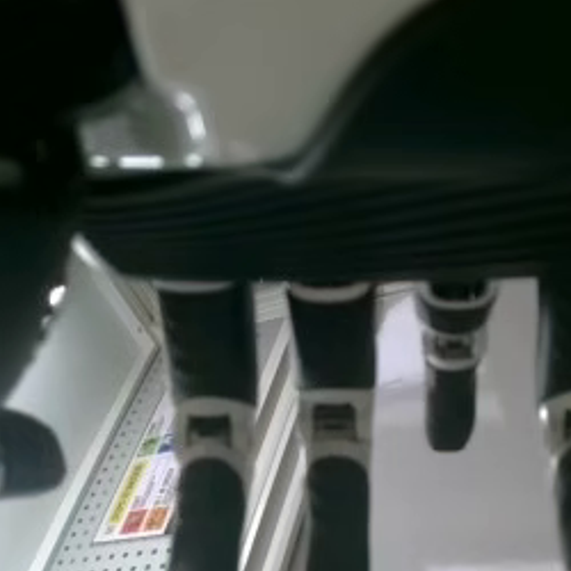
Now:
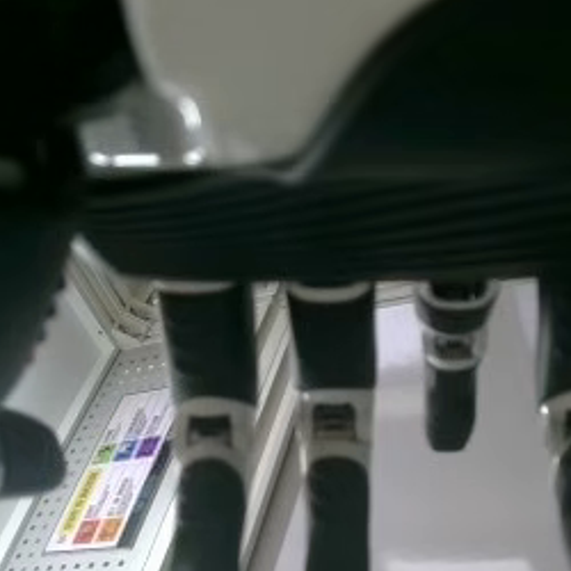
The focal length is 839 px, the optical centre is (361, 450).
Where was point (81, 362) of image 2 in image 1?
[122, 358]
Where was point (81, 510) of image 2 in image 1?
[127, 501]
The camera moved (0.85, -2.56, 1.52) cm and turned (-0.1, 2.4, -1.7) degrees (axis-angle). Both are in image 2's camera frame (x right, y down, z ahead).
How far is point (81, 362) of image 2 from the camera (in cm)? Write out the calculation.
Match in image 1: (122, 358)
Lens distortion: too large to triangulate
Depth ≈ 142.6 cm
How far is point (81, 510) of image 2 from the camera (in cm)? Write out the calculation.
Match in image 1: (127, 501)
Lens distortion: too large to triangulate
Depth ≈ 114.5 cm
